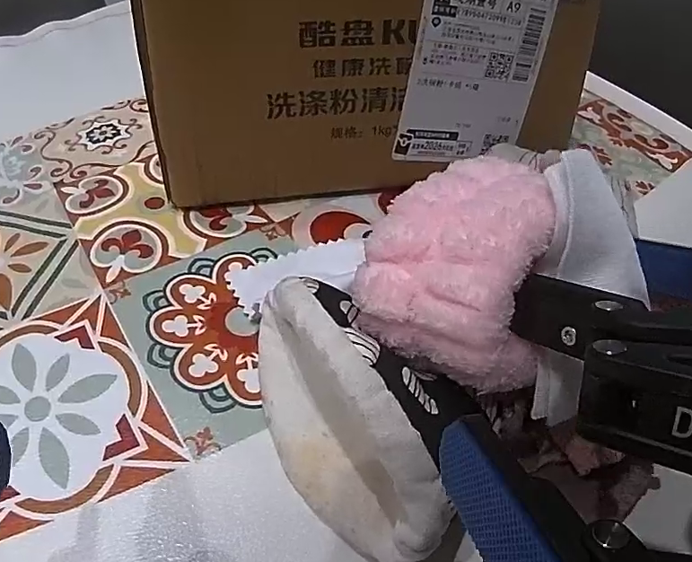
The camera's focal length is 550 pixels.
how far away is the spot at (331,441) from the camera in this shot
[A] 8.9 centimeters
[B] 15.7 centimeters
B
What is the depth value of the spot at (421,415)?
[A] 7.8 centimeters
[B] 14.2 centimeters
B
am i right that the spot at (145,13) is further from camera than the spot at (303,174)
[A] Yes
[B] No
B
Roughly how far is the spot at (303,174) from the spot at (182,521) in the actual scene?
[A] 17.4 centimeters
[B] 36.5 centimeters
A
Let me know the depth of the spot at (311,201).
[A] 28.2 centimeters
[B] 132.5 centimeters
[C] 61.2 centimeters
A
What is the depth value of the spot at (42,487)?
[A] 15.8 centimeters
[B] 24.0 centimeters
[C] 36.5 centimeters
A
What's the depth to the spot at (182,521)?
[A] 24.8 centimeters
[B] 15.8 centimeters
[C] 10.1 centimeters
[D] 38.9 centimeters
B
